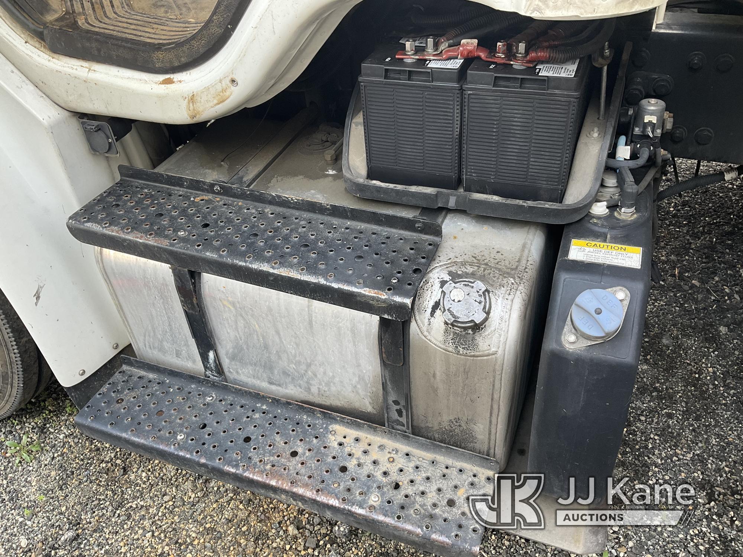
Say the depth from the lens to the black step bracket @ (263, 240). 153 cm
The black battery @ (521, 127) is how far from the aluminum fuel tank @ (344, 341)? 46 cm
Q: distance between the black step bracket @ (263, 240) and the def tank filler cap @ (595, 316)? 57 cm
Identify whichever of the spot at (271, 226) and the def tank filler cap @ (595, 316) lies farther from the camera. the spot at (271, 226)
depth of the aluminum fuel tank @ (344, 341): 152 cm
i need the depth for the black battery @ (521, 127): 141 cm
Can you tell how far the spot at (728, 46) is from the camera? 165 cm
